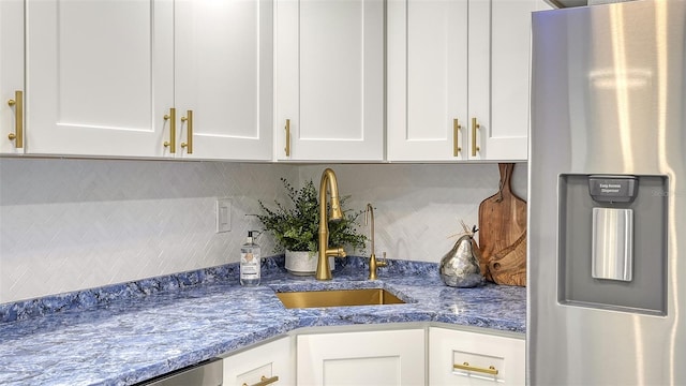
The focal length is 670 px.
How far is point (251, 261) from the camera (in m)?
2.46
